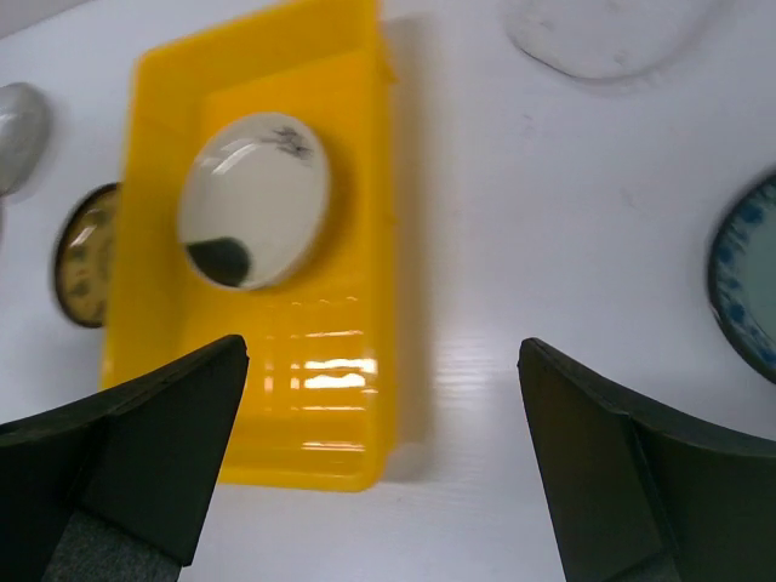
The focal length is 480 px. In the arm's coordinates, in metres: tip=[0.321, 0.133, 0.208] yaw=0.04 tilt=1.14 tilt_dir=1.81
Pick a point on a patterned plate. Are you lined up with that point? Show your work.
Patterned plate: at (742, 257)
Where the gripper would land, going straight down: (505, 374)
Gap right in the picture ≈ 0.145 m
Gap up in the picture ≈ 0.066 m
Picture right, in the arm's axes = (cos(yaw), sin(yaw)) = (cos(0.04), sin(0.04)) = (0.999, 0.040)
Picture up, in the arm's axes = (-sin(yaw), cos(yaw)) = (-0.040, 0.999)
Move = gap right · picture right + gap up · picture up = 0.145 · (0.999, 0.040) + 0.066 · (-0.040, 0.999) = (0.142, 0.072) m
New position = tip + move = (0.321, 0.133) + (0.142, 0.072) = (0.463, 0.205) m
Distance to move = √(0.142² + 0.072²) = 0.159 m
Lined up (within 0.02 m)? 0.159 ≥ 0.02, so no
